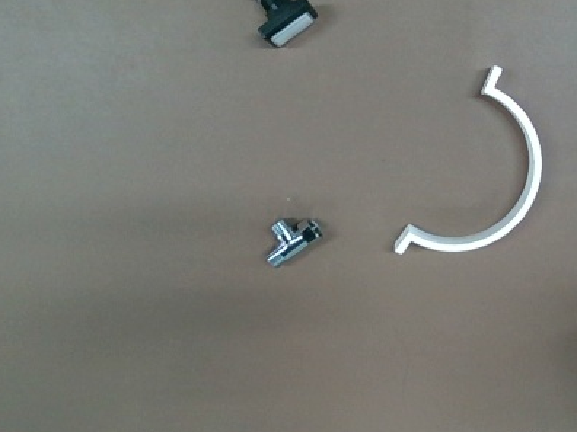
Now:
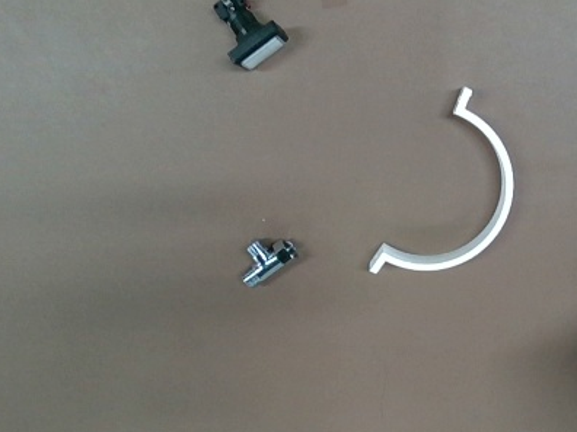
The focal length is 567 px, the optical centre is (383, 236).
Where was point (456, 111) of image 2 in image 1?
[485, 90]
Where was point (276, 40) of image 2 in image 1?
[306, 16]
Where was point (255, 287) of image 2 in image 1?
[279, 267]
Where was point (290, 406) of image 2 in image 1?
[311, 390]
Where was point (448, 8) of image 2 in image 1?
out of view
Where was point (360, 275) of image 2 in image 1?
[385, 256]
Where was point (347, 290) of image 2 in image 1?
[371, 271]
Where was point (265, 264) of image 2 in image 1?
[290, 243]
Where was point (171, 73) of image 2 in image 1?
[199, 49]
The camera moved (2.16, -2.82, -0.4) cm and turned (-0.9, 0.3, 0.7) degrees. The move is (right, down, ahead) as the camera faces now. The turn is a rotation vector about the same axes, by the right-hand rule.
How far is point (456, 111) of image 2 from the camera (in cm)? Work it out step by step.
Match in image 1: (485, 90)
Lens distortion: small
With the camera's turn undone = (485, 90) rotated by (0.9, -0.3, -0.7) degrees = (481, 79)
Disparity in y = 79 - 111 = -32 px
Pixels from centre = 79 - 236 = -157 px
Depth = (focal length * move down - pixels from centre * move ahead) / disparity = (567 * (-2.82) - (-157) * (-0.4)) / (-32) = (-1598.94 - 62.8) / (-32) = -1661.74 / (-32) = 51.9 cm
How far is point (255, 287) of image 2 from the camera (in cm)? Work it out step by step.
Match in image 1: (279, 267)
Lens distortion: small
With the camera's turn undone = (279, 267) rotated by (0.9, -0.3, -0.7) degrees = (276, 259)
Disparity in y = 259 - 287 = -28 px
Pixels from centre = 259 - 236 = 23 px
Depth = (focal length * move down - pixels from centre * move ahead) / disparity = (567 * (-2.82) - 23 * (-0.4)) / (-28) = (-1598.94 - (-9.2)) / (-28) = -1589.74 / (-28) = 56.8 cm
